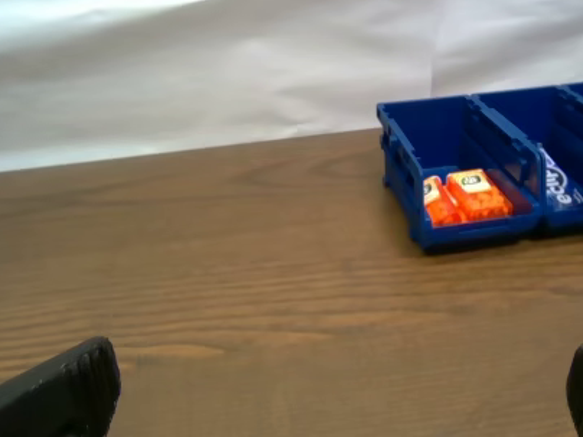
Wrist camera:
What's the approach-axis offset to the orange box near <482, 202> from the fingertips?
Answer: about 29.2 cm
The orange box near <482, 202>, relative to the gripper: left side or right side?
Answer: right
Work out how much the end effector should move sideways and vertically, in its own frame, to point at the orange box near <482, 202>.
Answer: right 10.8 cm and down 10.7 cm
